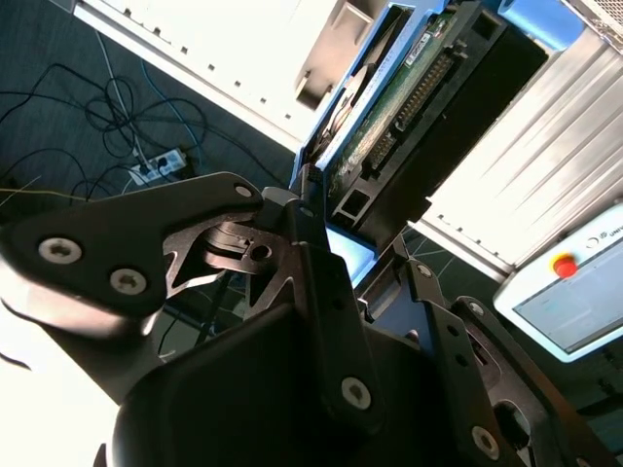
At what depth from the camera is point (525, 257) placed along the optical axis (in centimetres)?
62.3

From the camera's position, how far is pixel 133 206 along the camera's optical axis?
0.08 meters

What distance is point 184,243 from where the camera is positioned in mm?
93

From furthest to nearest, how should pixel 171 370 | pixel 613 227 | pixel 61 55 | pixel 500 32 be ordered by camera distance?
pixel 61 55
pixel 613 227
pixel 500 32
pixel 171 370

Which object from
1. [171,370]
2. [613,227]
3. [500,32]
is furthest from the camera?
[613,227]

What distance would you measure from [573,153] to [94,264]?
0.63 meters

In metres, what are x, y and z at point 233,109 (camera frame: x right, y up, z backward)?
(-0.108, 0.171, -0.537)

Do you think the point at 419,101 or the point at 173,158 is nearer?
the point at 419,101

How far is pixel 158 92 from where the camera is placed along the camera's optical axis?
135.8cm

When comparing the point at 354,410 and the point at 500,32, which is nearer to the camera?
the point at 354,410

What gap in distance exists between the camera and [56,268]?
6.4cm

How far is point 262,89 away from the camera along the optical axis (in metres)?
0.52

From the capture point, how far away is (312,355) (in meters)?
0.07

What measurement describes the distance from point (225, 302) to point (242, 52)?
146.3 centimetres

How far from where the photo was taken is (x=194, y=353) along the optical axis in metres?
0.07

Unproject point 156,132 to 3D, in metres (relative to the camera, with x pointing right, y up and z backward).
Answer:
(-0.576, 0.370, -1.433)

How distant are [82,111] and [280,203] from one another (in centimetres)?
158.9

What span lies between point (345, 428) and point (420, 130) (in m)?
0.09

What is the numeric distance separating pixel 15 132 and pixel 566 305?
5.989 feet

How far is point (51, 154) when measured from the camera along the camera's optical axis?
4.893ft

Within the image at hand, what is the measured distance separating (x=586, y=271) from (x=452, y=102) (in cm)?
62.3

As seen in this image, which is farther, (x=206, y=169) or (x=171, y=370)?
(x=206, y=169)

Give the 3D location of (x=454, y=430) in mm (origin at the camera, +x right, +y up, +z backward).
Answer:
(28, -38, -73)
